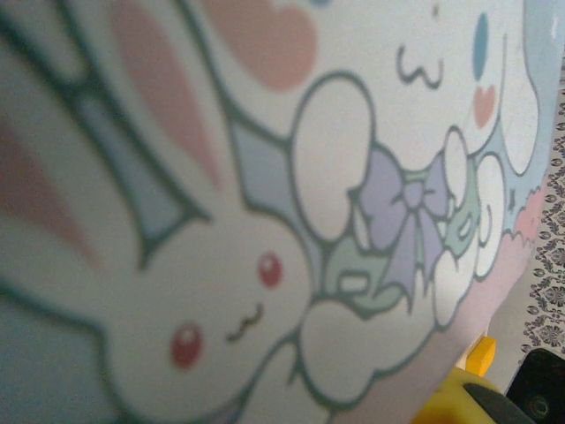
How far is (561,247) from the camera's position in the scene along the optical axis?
52.6cm

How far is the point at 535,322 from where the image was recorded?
52.7cm

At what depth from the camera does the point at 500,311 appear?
1.827 feet

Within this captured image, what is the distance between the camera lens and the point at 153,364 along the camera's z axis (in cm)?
2.5

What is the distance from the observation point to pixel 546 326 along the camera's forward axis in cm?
51.7

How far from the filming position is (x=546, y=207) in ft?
1.794

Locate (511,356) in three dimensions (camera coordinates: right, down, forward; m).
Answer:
(0.367, 0.221, 0.536)

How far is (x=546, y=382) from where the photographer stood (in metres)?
0.126

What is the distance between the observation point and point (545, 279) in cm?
53.0

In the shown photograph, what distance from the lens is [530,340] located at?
526 millimetres

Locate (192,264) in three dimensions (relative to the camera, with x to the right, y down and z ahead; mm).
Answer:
(-7, 4, 27)

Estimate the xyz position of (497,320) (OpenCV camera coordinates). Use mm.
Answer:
(358, 171, 557)
